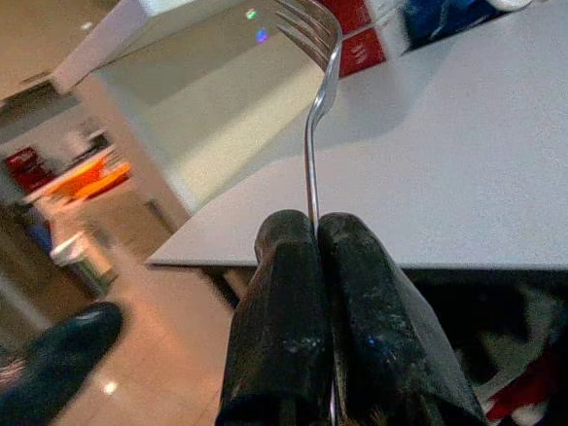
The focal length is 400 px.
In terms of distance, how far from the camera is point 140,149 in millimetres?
633

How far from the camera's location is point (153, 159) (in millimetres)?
633

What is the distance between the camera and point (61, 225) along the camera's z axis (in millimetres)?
1095

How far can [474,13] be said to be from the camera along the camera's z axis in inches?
30.84

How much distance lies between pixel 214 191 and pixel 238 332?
2.156ft

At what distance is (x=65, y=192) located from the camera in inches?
42.35

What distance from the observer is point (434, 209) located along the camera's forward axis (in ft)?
1.076

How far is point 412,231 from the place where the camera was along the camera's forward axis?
1.045 feet

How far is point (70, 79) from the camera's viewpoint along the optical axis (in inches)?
23.95

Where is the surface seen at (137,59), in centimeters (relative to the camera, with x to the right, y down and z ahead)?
(-23.0, -24.1, 61.3)

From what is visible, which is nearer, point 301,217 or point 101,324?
point 301,217

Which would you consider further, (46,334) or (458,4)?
(458,4)

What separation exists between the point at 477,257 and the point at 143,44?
0.538 m

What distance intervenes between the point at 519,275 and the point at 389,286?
0.222 metres

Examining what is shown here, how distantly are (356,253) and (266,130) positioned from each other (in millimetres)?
743

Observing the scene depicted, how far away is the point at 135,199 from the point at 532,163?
0.685m

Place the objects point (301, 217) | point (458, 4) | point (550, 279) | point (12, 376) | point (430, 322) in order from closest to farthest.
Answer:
point (430, 322)
point (301, 217)
point (12, 376)
point (550, 279)
point (458, 4)

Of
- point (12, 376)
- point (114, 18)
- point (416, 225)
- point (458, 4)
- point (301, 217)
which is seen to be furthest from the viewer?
point (458, 4)

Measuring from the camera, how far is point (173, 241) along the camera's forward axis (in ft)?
2.004

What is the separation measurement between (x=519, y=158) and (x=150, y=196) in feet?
1.943

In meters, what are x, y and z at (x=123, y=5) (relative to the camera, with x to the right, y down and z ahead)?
(-0.188, -0.243, 0.454)

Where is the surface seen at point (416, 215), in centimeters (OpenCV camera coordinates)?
(11.3, 0.2, 33.4)

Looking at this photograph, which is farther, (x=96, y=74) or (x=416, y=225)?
(x=96, y=74)
